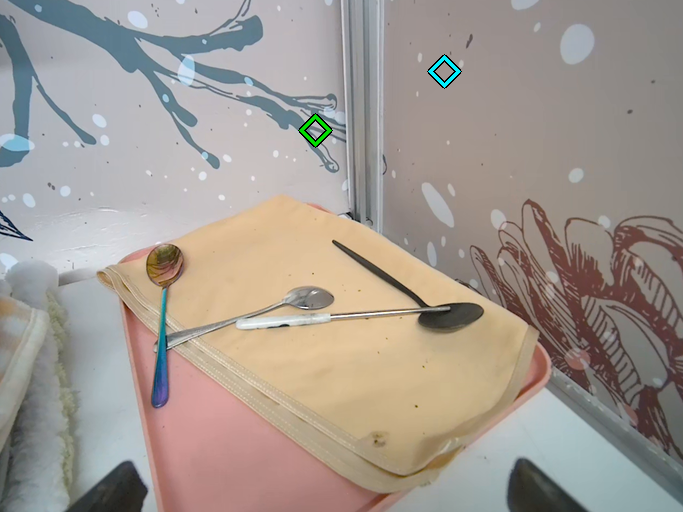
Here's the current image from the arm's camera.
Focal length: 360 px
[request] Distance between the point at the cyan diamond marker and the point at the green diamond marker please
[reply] About 21.0cm.
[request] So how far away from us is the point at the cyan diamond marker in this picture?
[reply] About 37.9cm.
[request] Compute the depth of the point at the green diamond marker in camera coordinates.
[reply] About 53.5cm.
